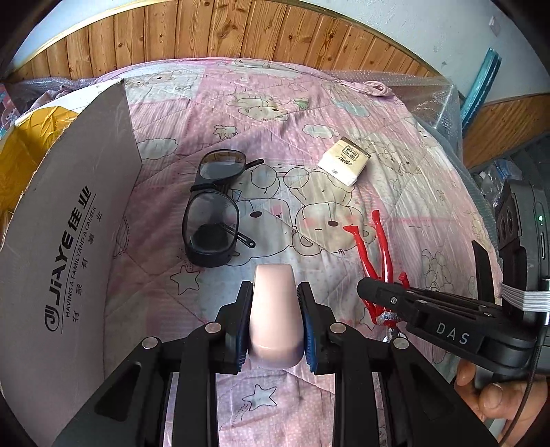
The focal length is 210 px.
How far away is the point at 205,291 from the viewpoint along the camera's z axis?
170 millimetres

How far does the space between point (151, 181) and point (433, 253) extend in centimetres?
39.7

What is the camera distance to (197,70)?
0.384 m

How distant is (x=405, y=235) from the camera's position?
25.5cm

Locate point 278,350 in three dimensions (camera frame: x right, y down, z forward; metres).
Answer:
(0.001, 0.045, 0.073)

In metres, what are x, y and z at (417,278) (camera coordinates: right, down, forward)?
(0.185, 0.059, 0.225)

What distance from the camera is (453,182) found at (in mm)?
398

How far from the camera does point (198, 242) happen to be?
0.176 metres

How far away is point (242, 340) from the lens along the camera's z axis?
3.01 inches

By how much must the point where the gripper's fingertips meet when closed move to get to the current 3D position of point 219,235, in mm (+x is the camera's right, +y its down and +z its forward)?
(-48, -33, 49)

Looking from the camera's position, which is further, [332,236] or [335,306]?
[332,236]

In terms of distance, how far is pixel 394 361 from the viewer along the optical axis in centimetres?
5.6

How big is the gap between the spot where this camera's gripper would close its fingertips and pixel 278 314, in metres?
0.045

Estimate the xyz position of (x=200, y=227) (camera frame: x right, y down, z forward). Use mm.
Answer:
(-68, -5, 183)

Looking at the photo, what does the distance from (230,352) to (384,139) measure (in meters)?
0.468

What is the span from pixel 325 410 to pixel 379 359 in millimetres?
133

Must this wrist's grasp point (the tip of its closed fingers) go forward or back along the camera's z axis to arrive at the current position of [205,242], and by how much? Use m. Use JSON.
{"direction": "forward", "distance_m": 0.046}

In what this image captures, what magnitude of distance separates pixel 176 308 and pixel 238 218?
97 mm

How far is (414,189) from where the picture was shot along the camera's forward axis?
31.5 centimetres

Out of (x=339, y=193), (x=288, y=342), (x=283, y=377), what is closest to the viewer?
(x=288, y=342)

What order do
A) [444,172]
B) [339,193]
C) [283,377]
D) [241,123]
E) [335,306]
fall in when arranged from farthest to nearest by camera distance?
[444,172], [241,123], [339,193], [335,306], [283,377]

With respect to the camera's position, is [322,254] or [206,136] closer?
[322,254]

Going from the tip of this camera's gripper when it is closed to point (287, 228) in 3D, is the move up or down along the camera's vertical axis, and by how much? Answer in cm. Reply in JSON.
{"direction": "up", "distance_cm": 3.9}

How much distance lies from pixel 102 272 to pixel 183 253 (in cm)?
8.1

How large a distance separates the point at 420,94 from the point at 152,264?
0.942 meters

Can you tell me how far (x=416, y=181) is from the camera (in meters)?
0.335

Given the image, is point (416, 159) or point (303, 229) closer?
point (303, 229)
